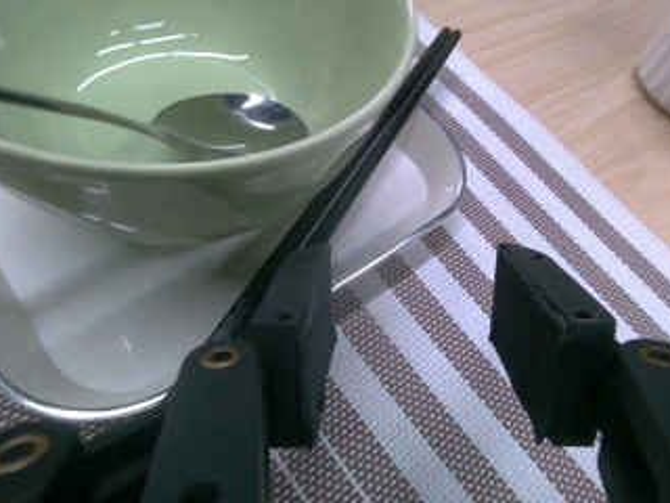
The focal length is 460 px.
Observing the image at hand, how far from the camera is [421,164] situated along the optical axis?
0.575 feet

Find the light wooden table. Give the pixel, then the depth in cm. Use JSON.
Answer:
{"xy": [574, 84], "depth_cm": 22.9}

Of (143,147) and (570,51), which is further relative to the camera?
(570,51)

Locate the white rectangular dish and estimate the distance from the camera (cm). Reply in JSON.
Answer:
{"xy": [419, 183], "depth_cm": 17.4}

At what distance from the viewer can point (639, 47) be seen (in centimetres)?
26.0

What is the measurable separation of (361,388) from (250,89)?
4.47 inches

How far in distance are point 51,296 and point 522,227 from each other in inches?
6.37

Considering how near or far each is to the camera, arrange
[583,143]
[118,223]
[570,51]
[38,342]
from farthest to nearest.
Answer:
1. [570,51]
2. [583,143]
3. [38,342]
4. [118,223]

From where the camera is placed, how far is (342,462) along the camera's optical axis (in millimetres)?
125

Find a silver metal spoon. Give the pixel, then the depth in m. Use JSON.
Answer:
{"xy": [231, 120], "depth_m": 0.146}

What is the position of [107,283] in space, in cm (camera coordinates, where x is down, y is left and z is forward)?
(1.0, 6.6, 13.8)

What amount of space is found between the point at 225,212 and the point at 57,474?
0.06 metres

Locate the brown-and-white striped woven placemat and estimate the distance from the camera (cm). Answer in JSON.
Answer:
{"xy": [472, 346], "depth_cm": 14.8}

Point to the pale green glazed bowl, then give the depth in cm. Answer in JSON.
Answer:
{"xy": [187, 198], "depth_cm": 9.0}

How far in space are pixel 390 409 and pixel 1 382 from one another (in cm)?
9.6

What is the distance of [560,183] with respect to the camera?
0.19m

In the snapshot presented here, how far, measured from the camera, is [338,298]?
14.9 cm

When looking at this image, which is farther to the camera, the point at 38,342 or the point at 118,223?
the point at 38,342

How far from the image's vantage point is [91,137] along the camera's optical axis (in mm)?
159

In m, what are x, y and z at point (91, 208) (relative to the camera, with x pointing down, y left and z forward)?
(-0.009, 0.048, 0.094)

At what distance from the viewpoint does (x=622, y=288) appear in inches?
6.66

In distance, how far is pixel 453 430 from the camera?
134mm
